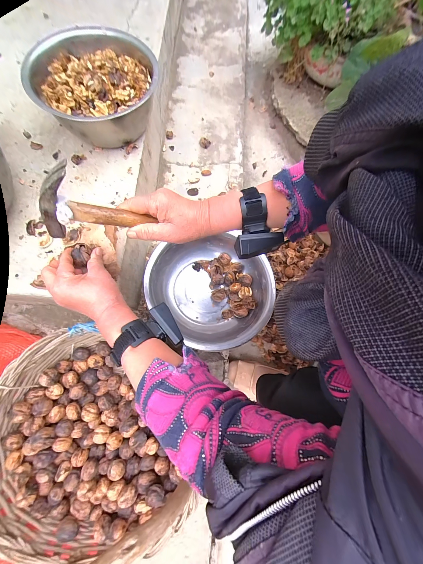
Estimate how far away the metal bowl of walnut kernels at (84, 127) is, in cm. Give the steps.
Edges: (20, 79), (157, 79)
Actual size ≈ 29.5 cm
Size in the image = 157 - 20 = 137 px
Focal length ≈ 220 px
Depth = focal length · actual size / size in the image = 220 · 29.5 / 137 = 47.4 cm
